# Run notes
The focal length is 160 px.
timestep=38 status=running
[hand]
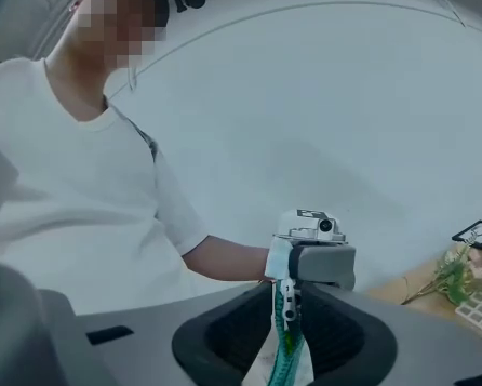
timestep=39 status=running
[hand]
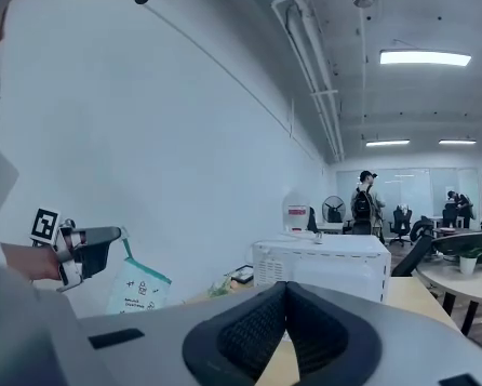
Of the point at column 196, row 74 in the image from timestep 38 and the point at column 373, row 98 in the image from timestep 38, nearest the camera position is the point at column 373, row 98 in the image from timestep 38.
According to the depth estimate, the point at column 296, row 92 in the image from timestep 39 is 253 cm from the camera.
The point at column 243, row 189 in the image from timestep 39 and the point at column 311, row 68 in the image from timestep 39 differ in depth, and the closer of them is the point at column 243, row 189 in the image from timestep 39.
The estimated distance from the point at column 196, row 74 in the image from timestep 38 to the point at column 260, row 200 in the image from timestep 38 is 75 cm.
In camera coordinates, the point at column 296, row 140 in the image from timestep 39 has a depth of 237 cm.
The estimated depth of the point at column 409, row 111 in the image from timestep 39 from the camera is 256 cm.
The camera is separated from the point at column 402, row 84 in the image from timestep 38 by 45 cm.
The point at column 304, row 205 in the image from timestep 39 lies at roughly 172 cm from the camera.
